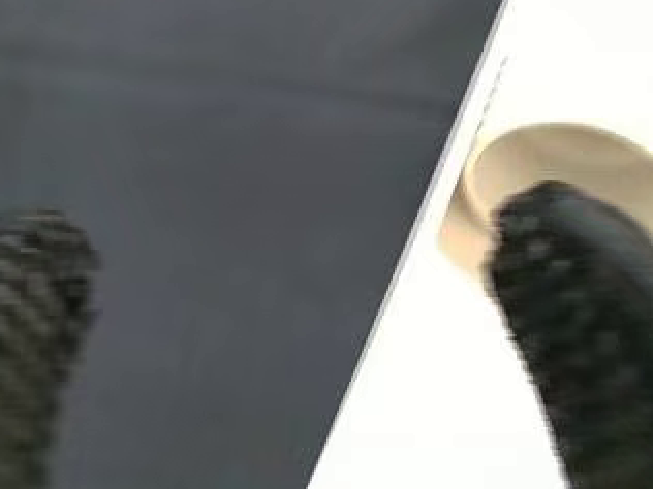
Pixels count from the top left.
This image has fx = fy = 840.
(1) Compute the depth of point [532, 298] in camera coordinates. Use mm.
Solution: 90 millimeters
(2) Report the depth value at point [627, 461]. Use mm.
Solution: 70 millimeters
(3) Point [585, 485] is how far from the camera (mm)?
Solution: 75 millimeters
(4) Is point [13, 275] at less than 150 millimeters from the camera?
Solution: Yes
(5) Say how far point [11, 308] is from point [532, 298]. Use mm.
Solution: 52 millimeters
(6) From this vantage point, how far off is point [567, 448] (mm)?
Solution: 80 millimeters
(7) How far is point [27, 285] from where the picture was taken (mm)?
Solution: 78 millimeters
